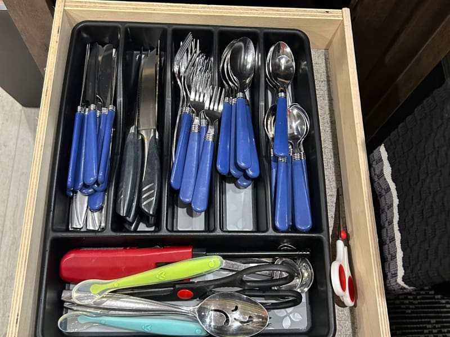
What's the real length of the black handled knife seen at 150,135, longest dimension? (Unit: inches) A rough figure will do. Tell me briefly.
Looks like 8 inches.
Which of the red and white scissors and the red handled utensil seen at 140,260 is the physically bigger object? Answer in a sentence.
The red handled utensil is physically larger.
